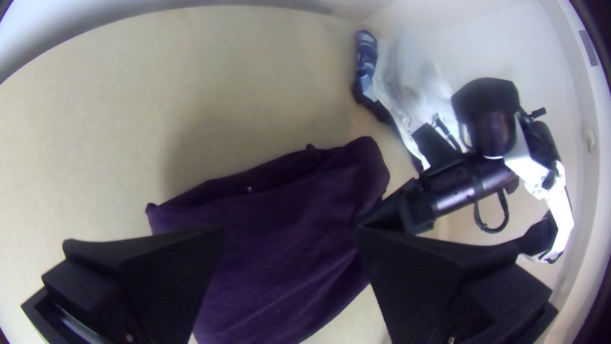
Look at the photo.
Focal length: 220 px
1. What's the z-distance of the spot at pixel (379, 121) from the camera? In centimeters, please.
40.9 cm.
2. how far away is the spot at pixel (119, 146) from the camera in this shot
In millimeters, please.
160 mm.
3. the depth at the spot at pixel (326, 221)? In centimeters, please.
20.8 cm.
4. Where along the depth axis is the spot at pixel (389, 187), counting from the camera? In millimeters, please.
395 mm.
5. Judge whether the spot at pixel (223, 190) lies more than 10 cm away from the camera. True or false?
True.
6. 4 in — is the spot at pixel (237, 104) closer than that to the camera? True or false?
False.
